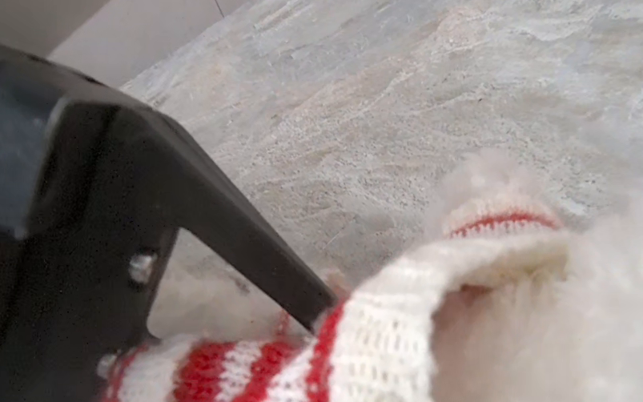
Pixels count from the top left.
How much farther than the spot at pixel column 543, row 123 is the spot at pixel column 244, row 142 from the camera? In inches, please. Reply in plain English.
Answer: I'd say 3.8 in.
Which is at less depth: the spot at pixel column 553, row 299 or the spot at pixel column 410, row 125? Reply in plain English.
Answer: The spot at pixel column 553, row 299 is in front.
the spot at pixel column 402, row 28 or the spot at pixel column 23, row 177 nearer to camera
Reply in plain English.
Answer: The spot at pixel column 23, row 177 is nearer the lens.
From the camera, how far is the spot at pixel column 25, row 114? In inches, please. Reply in plain English.
Answer: 3.2 in, roughly.
How far would I have to move to get from the spot at pixel column 23, row 177 to the spot at pixel column 25, row 114 in a straight line? In inches, please. Reply in plain English.
Answer: Around 0.3 in, point to point.
How much is the distance from the spot at pixel column 410, row 125 to the spot at pixel column 543, row 123? In inches, please. Reply in plain English.
Answer: I'd say 2.9 in.
